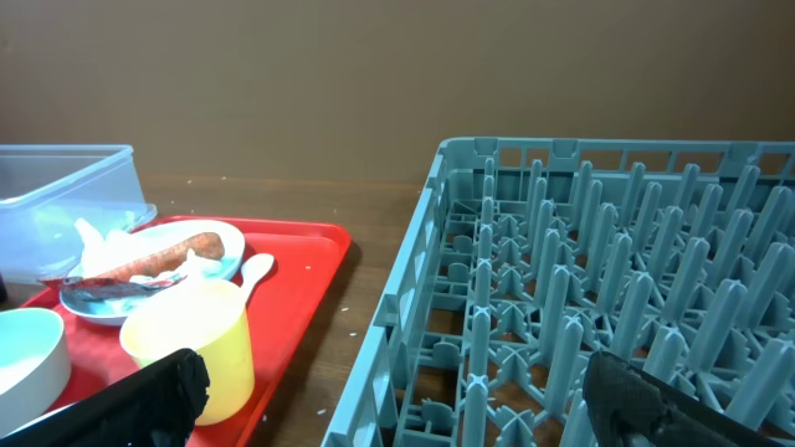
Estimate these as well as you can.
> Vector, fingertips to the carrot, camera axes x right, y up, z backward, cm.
(-23.9, -0.5, -32.9)
